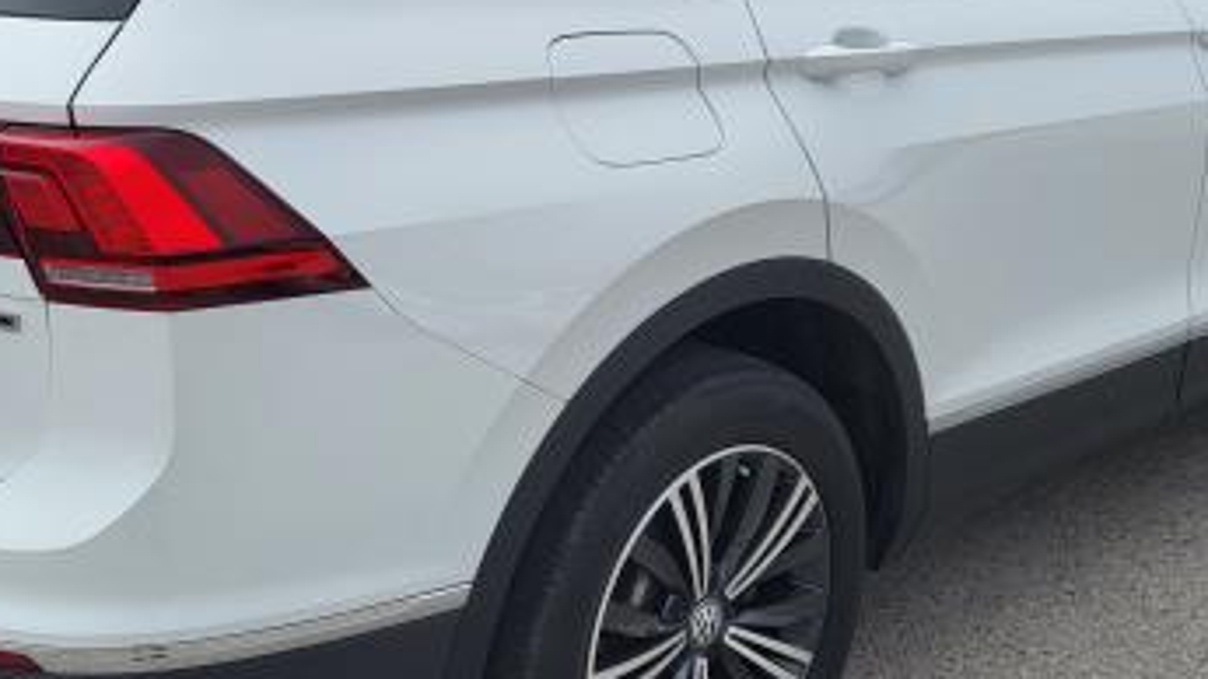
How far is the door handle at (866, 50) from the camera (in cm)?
215.7
